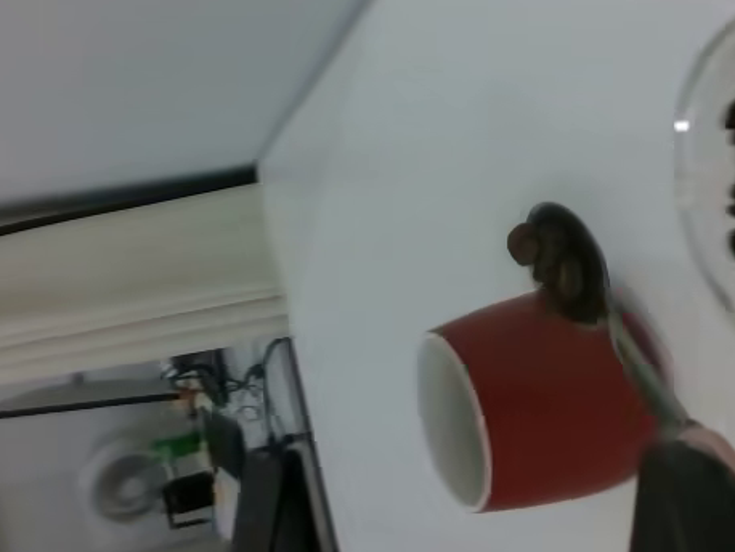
[INFO] the surface at (702, 530) camera depth (m): 0.1
[INFO] the surface at (172, 381) z-depth (m): 2.2
[INFO] the surface at (167, 374) depth (from camera) (m): 2.2
[INFO] which farther the surface at (12, 215) vs the surface at (233, 464): surface at (233, 464)
